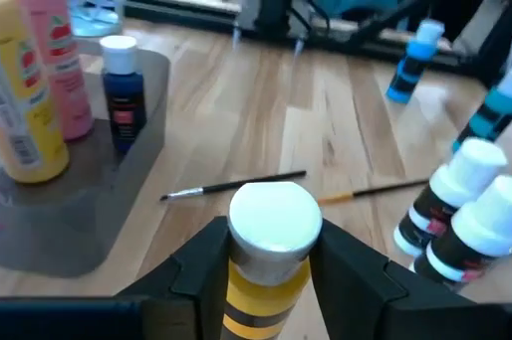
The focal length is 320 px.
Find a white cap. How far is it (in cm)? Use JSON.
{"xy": [117, 45], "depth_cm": 24.6}
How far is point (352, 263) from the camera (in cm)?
7.1
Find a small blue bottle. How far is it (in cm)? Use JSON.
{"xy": [422, 45], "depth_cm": 40.2}
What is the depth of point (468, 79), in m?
0.542
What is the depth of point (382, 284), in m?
0.063
